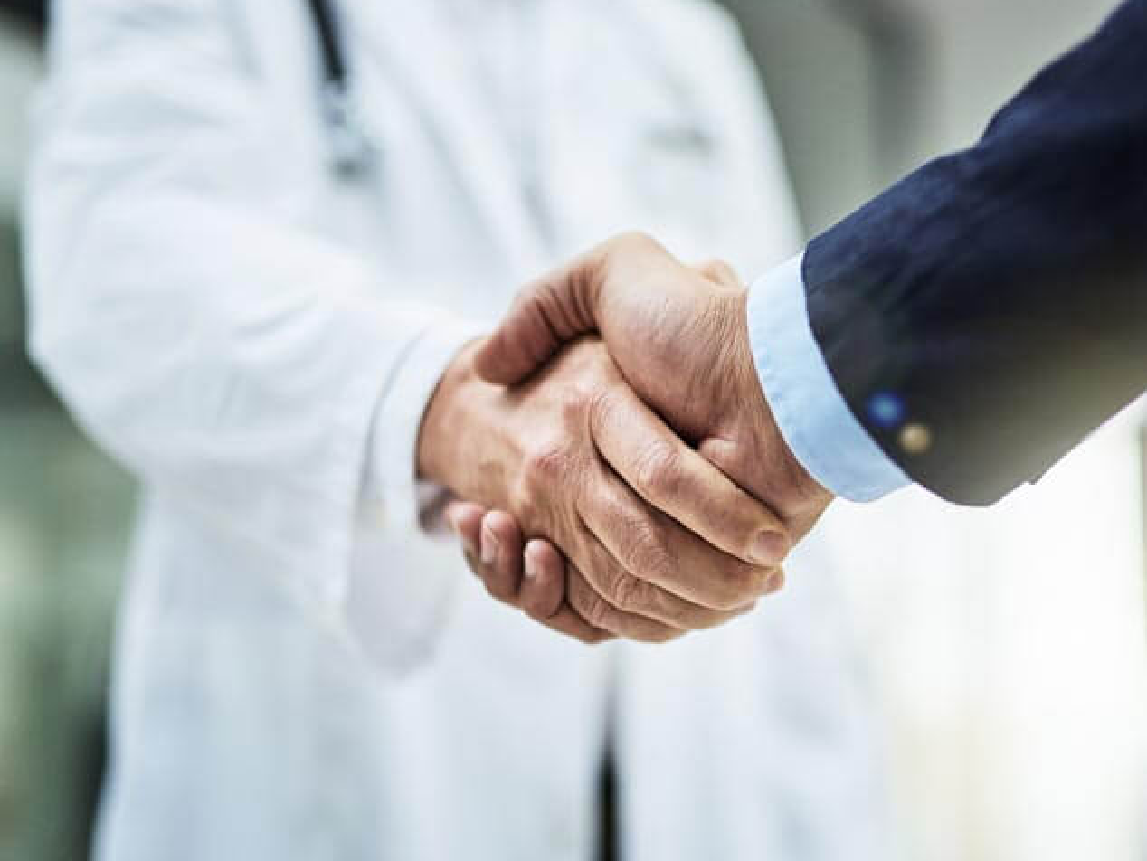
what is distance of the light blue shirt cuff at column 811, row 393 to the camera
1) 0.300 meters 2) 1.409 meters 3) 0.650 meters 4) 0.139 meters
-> 3
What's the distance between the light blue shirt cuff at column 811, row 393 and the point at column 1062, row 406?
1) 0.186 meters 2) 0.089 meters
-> 2
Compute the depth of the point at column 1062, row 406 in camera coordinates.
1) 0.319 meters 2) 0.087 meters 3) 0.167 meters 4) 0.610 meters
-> 4
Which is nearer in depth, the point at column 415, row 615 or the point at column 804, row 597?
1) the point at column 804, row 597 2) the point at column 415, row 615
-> 2
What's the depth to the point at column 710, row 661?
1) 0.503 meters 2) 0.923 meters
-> 2
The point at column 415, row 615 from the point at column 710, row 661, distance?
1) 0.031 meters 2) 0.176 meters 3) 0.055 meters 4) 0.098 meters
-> 2
